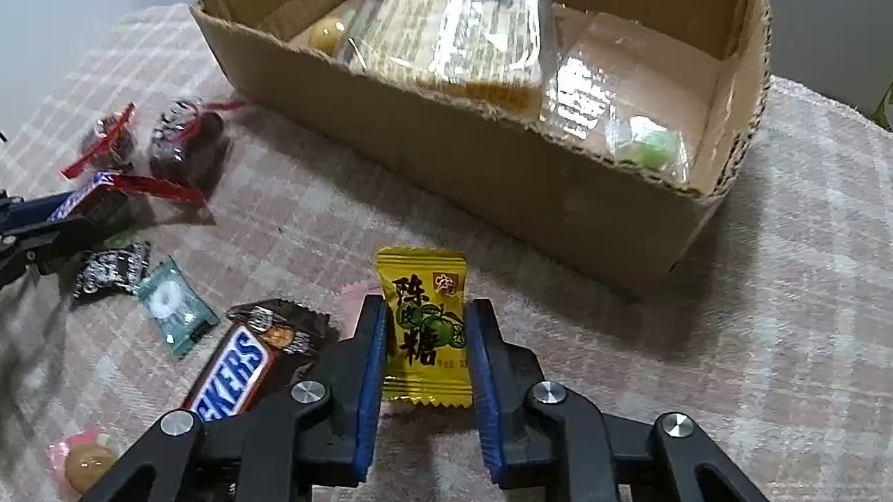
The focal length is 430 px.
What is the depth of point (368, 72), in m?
0.13
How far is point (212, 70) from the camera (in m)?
0.26
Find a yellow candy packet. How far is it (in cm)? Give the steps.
Location: (424, 326)
Endpoints: (420, 247), (427, 405)
Span in the image = √((427 - 420)² + (405 - 247)²) = 158 px
Actual span ≈ 4.9 cm
Distance = focal length · actual span / span in the image = 430 · 4.9 / 158 = 13.3 cm
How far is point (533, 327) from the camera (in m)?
0.14
